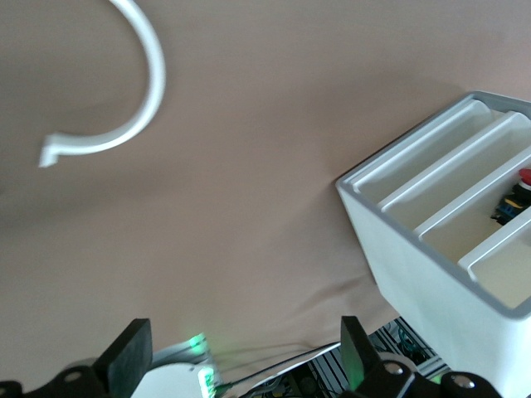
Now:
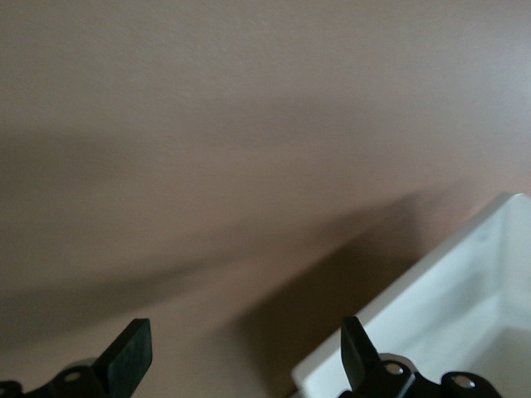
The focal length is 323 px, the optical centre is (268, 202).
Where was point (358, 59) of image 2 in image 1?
out of view
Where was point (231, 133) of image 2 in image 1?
out of view
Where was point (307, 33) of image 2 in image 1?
out of view
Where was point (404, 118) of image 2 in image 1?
out of view
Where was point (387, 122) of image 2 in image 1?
out of view
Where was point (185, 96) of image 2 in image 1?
out of view
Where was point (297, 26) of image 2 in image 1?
out of view
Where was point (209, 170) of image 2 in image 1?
out of view
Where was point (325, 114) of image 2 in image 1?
out of view
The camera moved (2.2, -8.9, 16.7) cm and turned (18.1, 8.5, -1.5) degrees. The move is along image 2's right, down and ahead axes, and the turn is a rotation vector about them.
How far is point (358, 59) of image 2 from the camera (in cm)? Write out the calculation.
In image 1: out of view, so can't triangulate
Estimated depth ≈ 26.3 cm
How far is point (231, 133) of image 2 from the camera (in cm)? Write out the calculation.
In image 1: out of view, so can't triangulate
Estimated depth ≈ 22.6 cm
